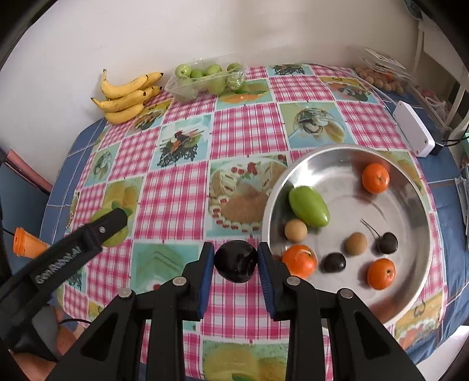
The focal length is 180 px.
[INFO] depth order the stem vs the dark round plum - farther: The stem
[INFO] the dark round plum_width: 28 millimeters
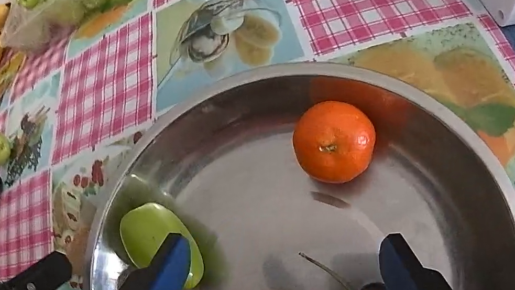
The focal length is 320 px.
[INFO] the mandarin_width: 40 millimeters
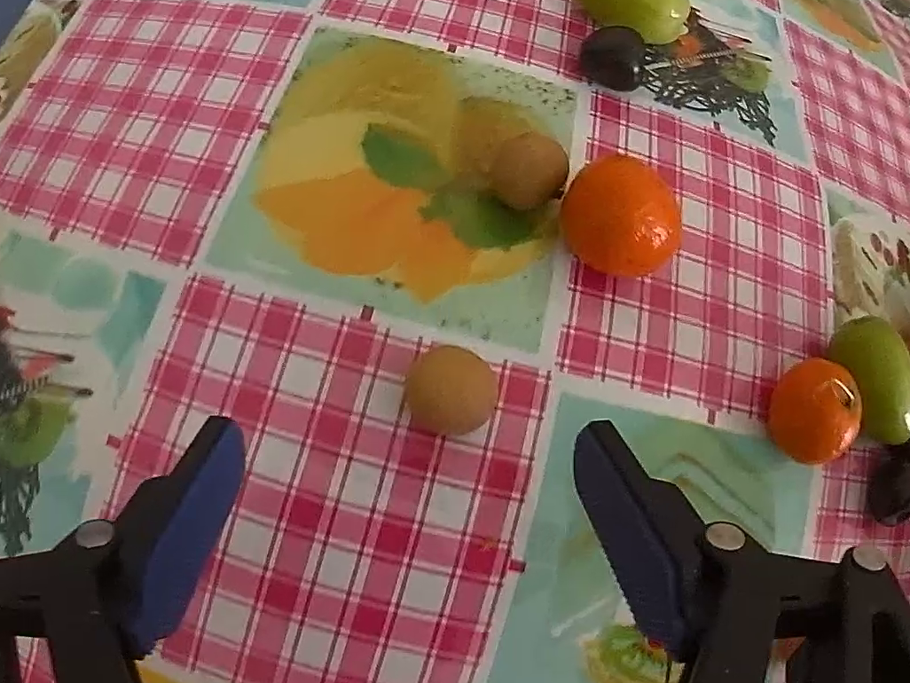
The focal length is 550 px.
[INFO] the small brown fruit_width: 27 millimeters
